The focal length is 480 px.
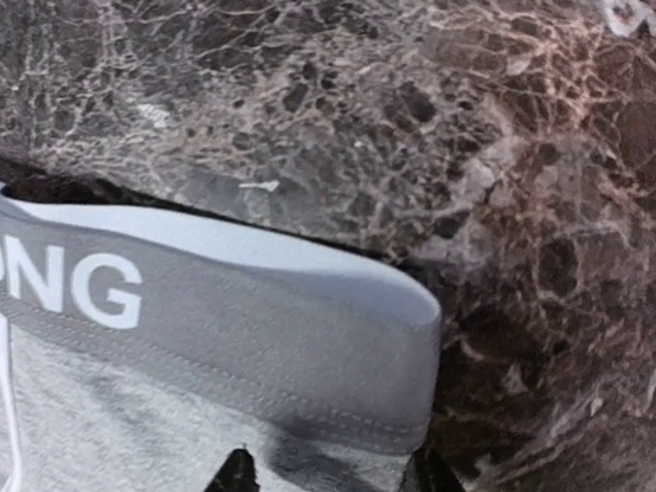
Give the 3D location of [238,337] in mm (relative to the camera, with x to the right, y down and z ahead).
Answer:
(-19, 19, 97)

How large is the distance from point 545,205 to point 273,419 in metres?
0.071

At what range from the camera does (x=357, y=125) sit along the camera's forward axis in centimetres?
8.4

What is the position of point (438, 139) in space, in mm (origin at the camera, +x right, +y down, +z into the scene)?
(19, -19, 81)

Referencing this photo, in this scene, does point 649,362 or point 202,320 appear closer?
point 649,362

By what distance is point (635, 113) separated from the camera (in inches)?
2.71

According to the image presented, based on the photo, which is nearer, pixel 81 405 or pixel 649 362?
pixel 649 362

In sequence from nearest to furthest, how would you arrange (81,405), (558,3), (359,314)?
(558,3), (359,314), (81,405)

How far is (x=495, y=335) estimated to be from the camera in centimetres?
8.6

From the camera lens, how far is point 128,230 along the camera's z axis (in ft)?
0.324

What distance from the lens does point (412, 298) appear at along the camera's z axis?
0.085m

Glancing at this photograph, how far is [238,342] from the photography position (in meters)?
0.098

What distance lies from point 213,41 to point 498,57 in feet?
0.179

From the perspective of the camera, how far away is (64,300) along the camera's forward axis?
0.344 feet

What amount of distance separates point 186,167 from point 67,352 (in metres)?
0.061

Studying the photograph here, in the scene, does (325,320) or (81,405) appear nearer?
(325,320)

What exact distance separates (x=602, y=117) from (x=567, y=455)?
7.0cm

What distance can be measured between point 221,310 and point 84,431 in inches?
2.52

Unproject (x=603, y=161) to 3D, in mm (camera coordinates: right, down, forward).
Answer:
(48, -15, 73)

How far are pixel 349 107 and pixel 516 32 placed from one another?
0.108ft

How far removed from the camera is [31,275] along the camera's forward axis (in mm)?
103

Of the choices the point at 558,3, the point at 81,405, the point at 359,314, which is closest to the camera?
the point at 558,3

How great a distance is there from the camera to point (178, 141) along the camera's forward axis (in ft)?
0.313
